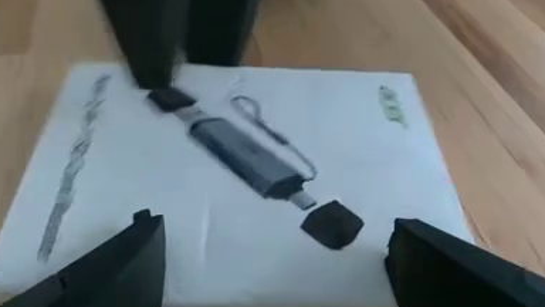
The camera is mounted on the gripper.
Q: Please identify which of point x=362, y=118 and point x=317, y=277 is nearest the camera.
A: Point x=317, y=277
Q: Please identify which of point x=250, y=137 and point x=176, y=229 is nearest the camera.
A: Point x=176, y=229
Q: I'd like the distance from the camera to point x=233, y=3.
A: 5.4 in
Q: what depth is point x=249, y=148 at
A: 5.0 in
Q: What's the 3D distance point x=369, y=132 to point x=249, y=148?
A: 1.4 in
Q: What's the distance from my viewpoint to point x=369, y=132?
A: 5.3 in
